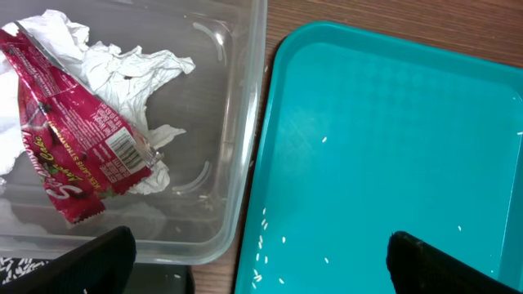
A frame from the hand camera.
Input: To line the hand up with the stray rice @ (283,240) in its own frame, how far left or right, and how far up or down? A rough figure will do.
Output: Right by 21 mm, down by 118 mm
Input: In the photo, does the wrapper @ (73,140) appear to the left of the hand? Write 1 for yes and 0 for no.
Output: 1
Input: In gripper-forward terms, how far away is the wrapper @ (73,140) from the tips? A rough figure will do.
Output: 94 mm
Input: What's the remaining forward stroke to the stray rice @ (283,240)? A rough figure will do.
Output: 117 mm
